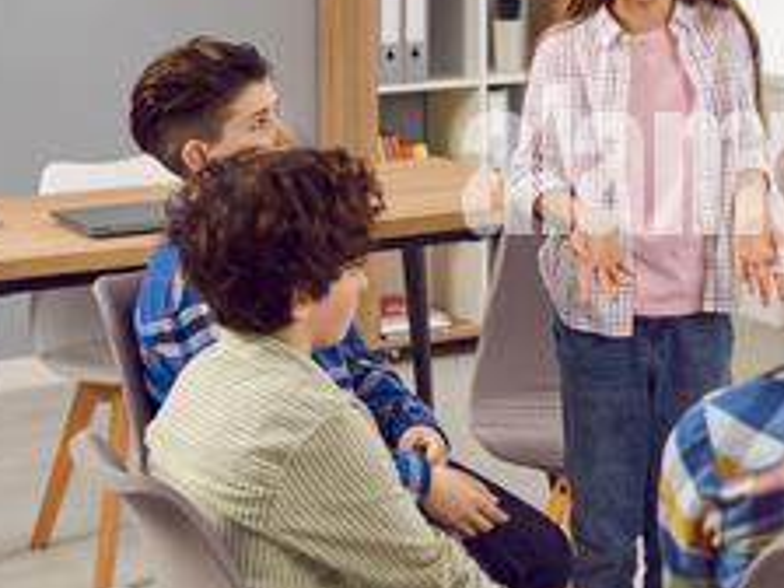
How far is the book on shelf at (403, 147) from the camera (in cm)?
602.0
